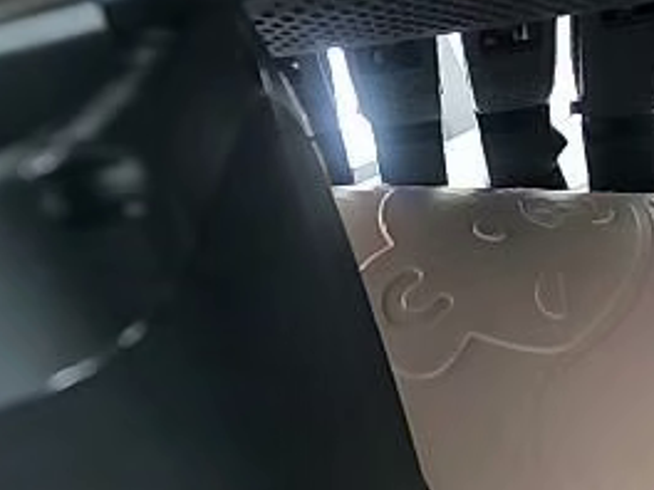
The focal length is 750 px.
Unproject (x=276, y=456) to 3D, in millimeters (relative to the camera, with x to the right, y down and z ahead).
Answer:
(-4, 16, 61)

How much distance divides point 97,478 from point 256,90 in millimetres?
30

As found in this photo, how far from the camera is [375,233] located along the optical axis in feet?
0.344

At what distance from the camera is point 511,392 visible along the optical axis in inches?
3.52

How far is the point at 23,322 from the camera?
52 millimetres

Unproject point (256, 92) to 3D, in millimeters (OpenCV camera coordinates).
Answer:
(-6, -13, 62)

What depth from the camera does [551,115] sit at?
0.483 feet

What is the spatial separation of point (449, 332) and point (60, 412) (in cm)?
5.2

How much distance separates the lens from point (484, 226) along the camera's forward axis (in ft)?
0.341

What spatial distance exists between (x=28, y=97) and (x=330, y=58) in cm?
9.2

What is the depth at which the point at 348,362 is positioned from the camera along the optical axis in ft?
0.226

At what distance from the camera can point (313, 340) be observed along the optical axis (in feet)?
0.214

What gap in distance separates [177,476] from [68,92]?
0.090 ft

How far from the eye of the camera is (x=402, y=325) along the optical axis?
0.096 metres

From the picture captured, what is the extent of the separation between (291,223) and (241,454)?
1.8 centimetres

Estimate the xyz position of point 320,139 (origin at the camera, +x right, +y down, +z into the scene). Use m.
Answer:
(-0.001, -0.020, 0.139)

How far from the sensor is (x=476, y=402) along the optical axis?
0.089 m
